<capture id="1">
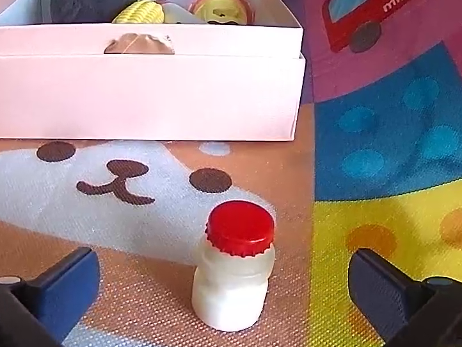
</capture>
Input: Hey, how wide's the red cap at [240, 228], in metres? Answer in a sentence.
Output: A gripper closing on the red cap at [240, 228] needs an opening of about 0.021 m.
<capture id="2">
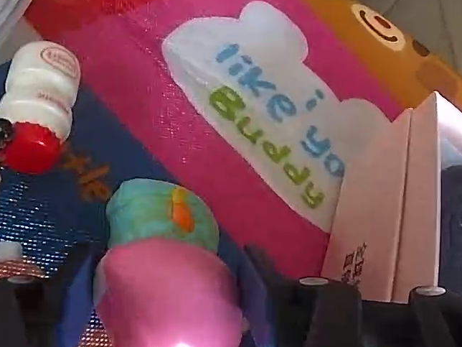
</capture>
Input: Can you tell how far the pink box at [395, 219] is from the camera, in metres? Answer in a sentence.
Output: The distance from the camera to the pink box at [395, 219] is 0.190 m.
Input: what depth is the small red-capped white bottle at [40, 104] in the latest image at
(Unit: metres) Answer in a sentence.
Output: From the lens, the small red-capped white bottle at [40, 104] in the latest image is about 0.174 m away.
